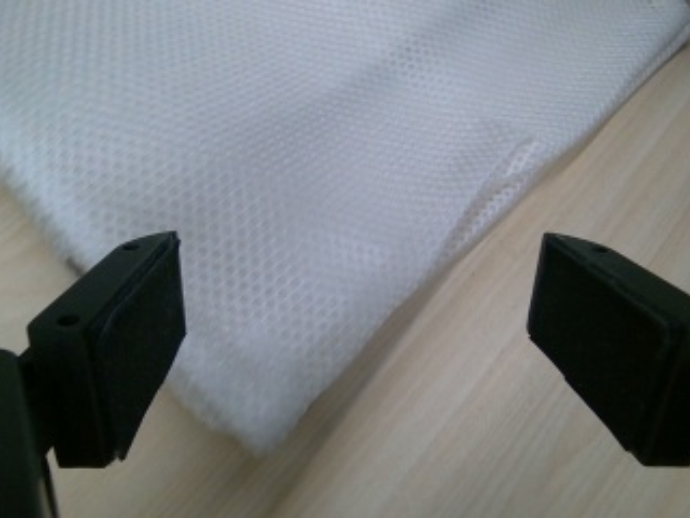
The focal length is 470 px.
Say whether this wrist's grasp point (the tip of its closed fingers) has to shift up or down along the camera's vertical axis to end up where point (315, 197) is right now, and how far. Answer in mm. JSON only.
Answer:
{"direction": "up", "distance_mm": 27}

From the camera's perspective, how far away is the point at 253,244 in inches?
6.96

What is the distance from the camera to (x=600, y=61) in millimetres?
238

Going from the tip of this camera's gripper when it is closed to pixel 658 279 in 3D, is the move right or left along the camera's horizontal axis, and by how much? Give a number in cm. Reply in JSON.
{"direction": "right", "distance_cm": 4.8}

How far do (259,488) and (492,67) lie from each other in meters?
0.207

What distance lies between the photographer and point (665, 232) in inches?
8.38

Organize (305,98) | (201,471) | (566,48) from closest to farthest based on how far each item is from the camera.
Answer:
(201,471) → (305,98) → (566,48)

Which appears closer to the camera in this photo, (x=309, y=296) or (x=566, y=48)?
(x=309, y=296)

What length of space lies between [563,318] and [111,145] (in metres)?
0.168

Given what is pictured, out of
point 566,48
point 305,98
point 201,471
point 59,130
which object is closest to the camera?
point 201,471

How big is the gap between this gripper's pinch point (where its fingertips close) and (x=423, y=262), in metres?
0.080

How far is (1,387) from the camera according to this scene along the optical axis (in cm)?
6.0

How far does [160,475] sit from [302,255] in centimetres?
9.0

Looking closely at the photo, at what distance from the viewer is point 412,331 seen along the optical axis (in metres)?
0.180

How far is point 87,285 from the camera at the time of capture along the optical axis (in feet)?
0.251

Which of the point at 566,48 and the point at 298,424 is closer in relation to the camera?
the point at 298,424

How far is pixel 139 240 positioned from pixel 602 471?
0.179 meters

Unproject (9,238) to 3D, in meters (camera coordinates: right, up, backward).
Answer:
(-0.122, 0.007, -0.165)

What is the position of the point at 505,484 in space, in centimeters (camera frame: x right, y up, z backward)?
(5.7, -8.0, -16.8)

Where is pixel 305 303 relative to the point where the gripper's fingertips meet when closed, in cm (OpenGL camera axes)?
(-2.1, -1.4, -6.0)

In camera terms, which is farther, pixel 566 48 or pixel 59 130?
pixel 566 48

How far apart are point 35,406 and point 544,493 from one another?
0.550 feet

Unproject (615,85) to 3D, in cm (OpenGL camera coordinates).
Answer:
(13.3, 8.6, -23.5)

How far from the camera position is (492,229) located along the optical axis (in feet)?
0.652

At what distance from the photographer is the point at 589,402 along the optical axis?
8.7 cm

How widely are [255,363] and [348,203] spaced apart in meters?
0.072

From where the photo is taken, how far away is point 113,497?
0.147 m
